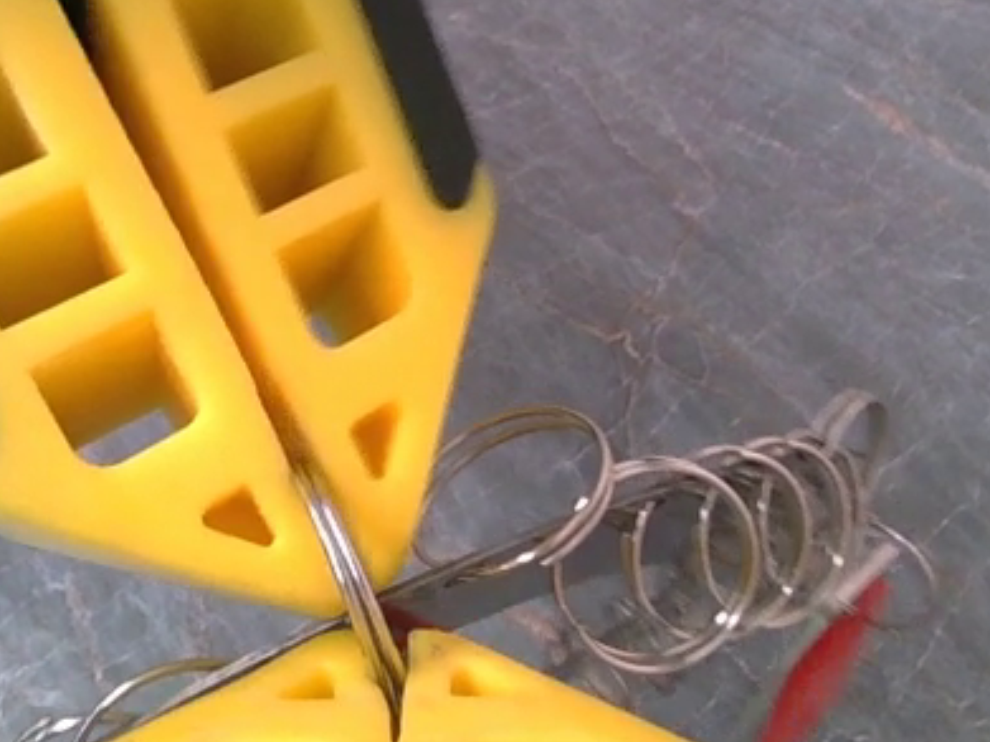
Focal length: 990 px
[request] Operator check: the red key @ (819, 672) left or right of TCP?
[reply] Right, I think.
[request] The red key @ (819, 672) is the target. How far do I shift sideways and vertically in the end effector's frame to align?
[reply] Move 10.7 centimetres right and 12.2 centimetres down.
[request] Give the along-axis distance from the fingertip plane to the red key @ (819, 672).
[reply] The red key @ (819, 672) is 12.0 centimetres ahead.
